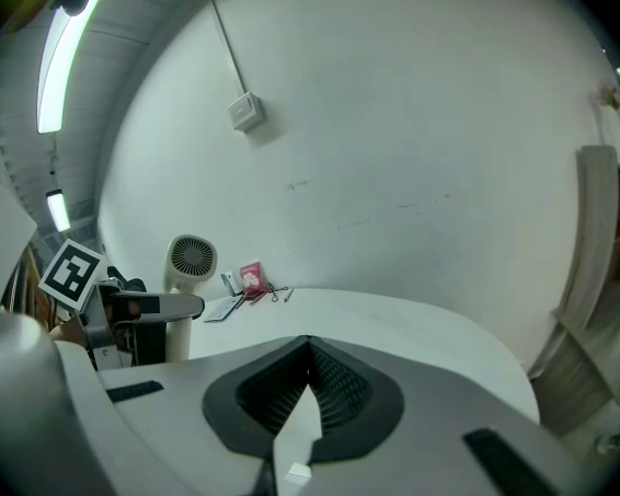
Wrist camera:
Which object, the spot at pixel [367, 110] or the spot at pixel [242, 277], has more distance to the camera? The spot at pixel [242, 277] is further.
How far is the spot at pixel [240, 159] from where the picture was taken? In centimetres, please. About 47.2 centimetres from the camera.
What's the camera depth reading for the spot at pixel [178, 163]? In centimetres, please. Close to 55.5 centimetres.
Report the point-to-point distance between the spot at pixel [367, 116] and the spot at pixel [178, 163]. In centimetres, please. It comes to 73.3 centimetres.
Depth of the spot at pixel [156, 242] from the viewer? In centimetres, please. It's roughly 79.7 centimetres from the lens.
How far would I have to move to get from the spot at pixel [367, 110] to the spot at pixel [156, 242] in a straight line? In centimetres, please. They're about 121.4 centimetres apart.
